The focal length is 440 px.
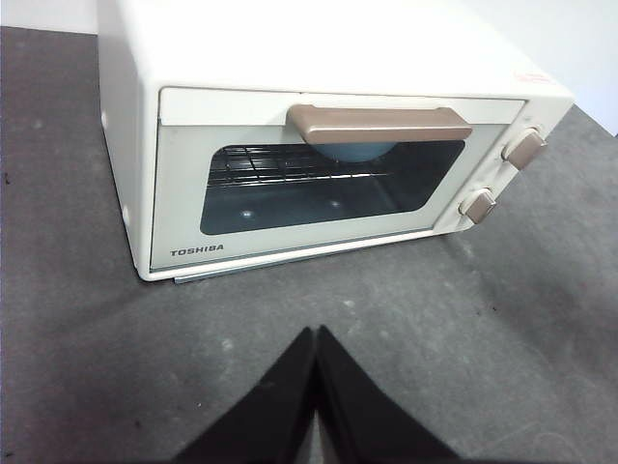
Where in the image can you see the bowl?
(357,151)

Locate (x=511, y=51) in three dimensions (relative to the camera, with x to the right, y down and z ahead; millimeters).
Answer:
(185, -172, 420)

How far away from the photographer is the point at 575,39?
34.93 inches

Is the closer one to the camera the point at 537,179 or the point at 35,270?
the point at 35,270

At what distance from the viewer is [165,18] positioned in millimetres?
263

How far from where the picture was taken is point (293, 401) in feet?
0.279

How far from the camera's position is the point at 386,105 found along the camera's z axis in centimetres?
30.4

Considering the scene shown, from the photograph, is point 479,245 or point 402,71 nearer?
point 402,71

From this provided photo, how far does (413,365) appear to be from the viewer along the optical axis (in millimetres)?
405

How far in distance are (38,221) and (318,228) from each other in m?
0.247

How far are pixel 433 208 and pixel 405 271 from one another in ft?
0.253

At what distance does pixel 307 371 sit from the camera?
3.91 inches

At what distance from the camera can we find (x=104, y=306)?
1.161 ft

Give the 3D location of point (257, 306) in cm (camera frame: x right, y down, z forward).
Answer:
(-5.4, 6.7, 39.7)

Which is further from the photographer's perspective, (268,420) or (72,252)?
(72,252)

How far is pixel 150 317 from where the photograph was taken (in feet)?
1.178

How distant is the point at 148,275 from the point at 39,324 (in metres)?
0.084

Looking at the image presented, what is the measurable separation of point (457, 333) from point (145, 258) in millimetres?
307
